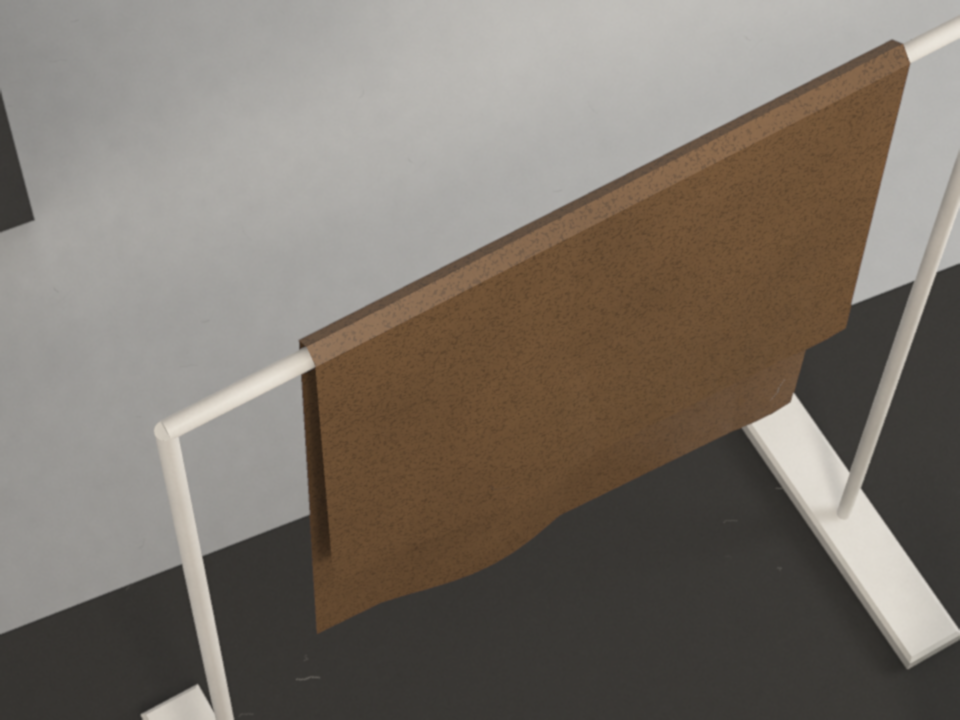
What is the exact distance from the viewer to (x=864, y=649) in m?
1.331

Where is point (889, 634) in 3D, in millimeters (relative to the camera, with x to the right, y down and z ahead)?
(196, 131, 1325)

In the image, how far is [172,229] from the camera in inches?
83.35

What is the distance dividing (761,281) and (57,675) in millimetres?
470

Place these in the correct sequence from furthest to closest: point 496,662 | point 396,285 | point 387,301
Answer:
point 396,285 → point 496,662 → point 387,301

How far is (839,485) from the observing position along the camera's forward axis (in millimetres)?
1356

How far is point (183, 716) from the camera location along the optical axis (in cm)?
129.8

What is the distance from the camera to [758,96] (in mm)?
2178

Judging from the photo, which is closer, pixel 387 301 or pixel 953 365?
pixel 387 301

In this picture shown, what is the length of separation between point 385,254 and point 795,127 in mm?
1205

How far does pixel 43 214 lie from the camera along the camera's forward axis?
83.51 inches

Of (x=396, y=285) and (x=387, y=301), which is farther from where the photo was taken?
(x=396, y=285)

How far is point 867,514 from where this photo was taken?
4.427 feet

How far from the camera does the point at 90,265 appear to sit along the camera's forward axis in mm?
2102

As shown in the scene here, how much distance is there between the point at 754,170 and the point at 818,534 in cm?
45.3

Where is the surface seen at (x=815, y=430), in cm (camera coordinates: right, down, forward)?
(16.6, 3.5, 136.9)

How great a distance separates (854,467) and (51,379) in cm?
91.0

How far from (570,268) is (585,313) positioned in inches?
1.51

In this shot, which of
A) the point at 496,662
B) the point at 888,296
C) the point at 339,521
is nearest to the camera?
the point at 339,521

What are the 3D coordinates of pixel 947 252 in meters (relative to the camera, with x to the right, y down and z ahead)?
(0.358, -0.082, 2.120)

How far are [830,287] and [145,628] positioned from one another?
1.431 ft

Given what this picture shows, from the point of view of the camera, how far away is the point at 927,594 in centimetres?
133.2

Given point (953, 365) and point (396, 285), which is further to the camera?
point (396, 285)
